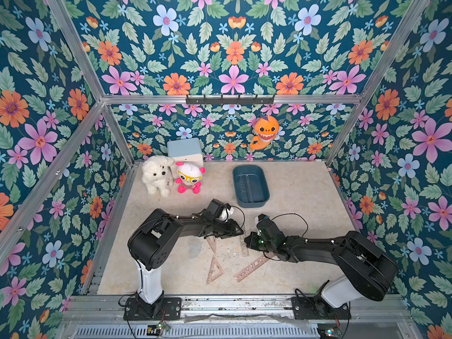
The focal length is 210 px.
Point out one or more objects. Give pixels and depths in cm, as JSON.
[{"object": "black hook rail", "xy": [190, 99], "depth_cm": 93.7}, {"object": "pink white toy figure", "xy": [189, 175], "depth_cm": 96.0}, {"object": "white plush dog", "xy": [156, 175], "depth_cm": 95.1}, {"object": "orange shark plush toy", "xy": [266, 128], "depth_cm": 99.0}]
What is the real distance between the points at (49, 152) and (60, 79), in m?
0.27
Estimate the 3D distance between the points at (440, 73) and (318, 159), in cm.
65.2
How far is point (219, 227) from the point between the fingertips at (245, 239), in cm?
16.4
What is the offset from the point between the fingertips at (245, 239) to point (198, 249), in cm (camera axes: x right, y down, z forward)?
-20.6, 3.5, -1.9
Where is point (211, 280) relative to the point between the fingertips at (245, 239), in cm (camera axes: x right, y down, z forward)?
-14.8, 13.3, -9.9
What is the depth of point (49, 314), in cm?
68.9
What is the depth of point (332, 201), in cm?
106.3
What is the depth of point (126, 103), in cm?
98.8
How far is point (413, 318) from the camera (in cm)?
73.2
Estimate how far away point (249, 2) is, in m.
0.69
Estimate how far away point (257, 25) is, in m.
0.74
